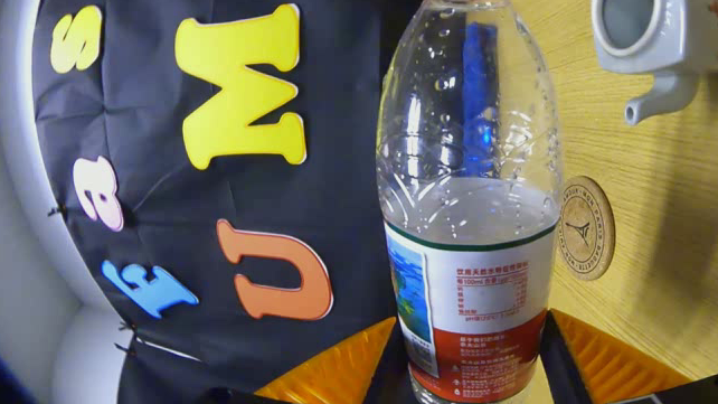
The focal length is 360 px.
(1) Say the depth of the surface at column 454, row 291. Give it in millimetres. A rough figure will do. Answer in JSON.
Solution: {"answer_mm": 94}
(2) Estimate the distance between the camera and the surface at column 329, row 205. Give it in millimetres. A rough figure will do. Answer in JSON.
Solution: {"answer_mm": 681}
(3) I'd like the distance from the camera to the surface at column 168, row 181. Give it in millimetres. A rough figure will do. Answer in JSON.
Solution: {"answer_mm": 758}
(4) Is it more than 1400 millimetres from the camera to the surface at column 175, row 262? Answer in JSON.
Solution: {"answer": false}
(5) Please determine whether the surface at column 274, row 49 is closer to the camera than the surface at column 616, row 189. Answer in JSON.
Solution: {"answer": false}
